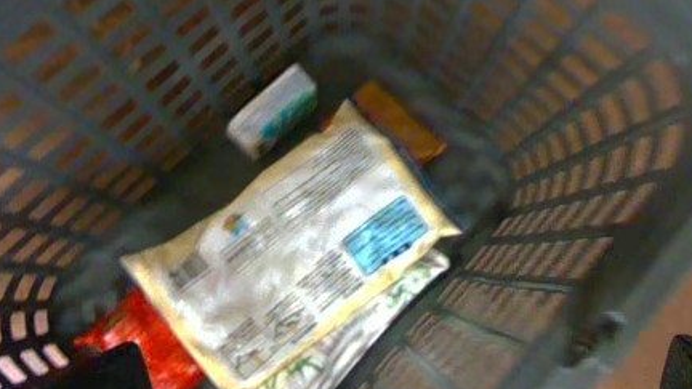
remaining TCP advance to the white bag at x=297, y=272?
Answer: about 23.8 centimeters
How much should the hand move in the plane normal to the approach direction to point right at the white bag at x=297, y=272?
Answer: 8.2 centimeters left, 15.0 centimeters down
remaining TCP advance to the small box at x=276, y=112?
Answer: about 31.7 centimeters
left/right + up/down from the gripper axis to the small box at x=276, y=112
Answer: 10.4 centimeters left, 5.5 centimeters down
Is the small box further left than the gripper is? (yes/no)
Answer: yes
